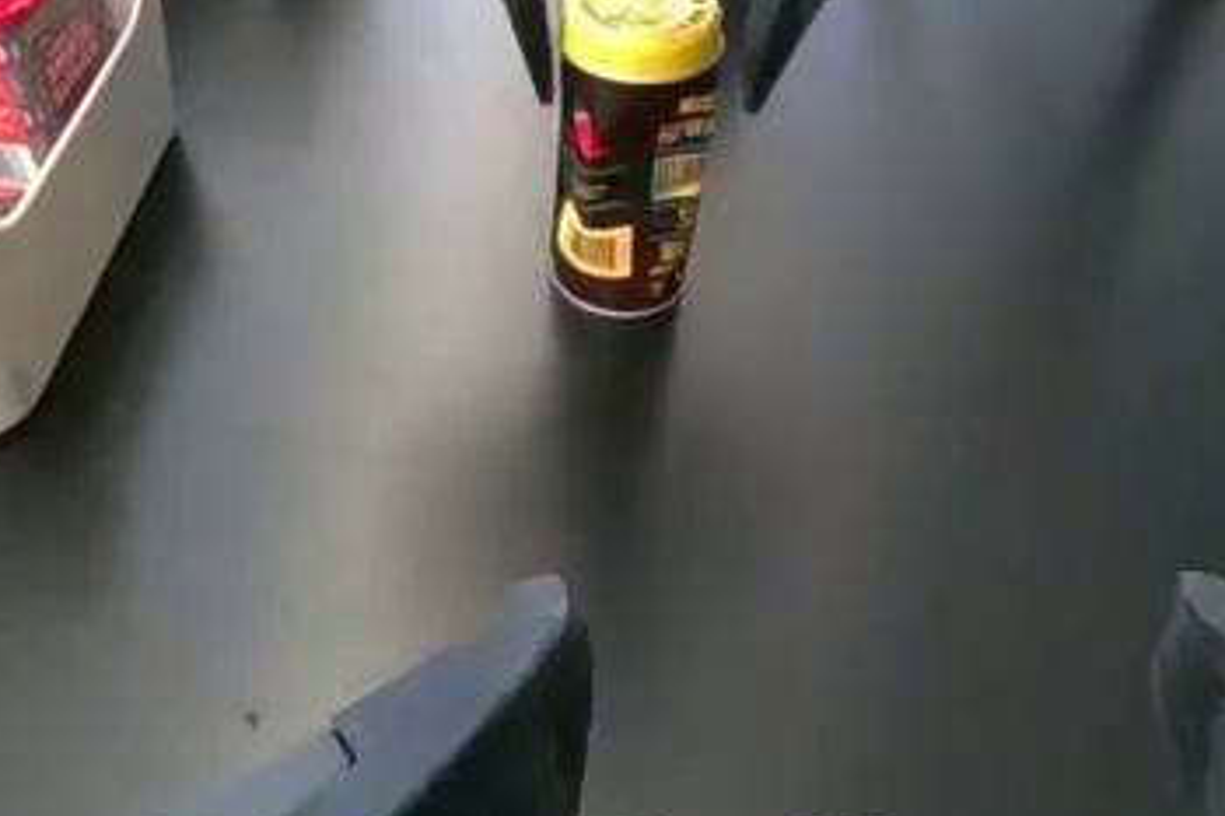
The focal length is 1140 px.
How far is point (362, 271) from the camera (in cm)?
39.2
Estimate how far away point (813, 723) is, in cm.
31.5
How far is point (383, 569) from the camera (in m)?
0.322
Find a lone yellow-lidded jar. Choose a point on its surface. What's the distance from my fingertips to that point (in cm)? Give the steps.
Where the fingertips would meet: at (871, 646), depth ≈ 11.0 cm
Lone yellow-lidded jar: at (635, 141), depth ≈ 34.4 cm
Ahead = object depth − fingertip depth = 34.4 − 11.0 = 23.4 cm
Right of the fingertips ≈ -5.0 cm
Down from the fingertips ≈ -11.2 cm
Total distance = √(ahead² + right² + down²) = √(23.4² + (-5.0)² + (-11.2)²) = 26.4 cm
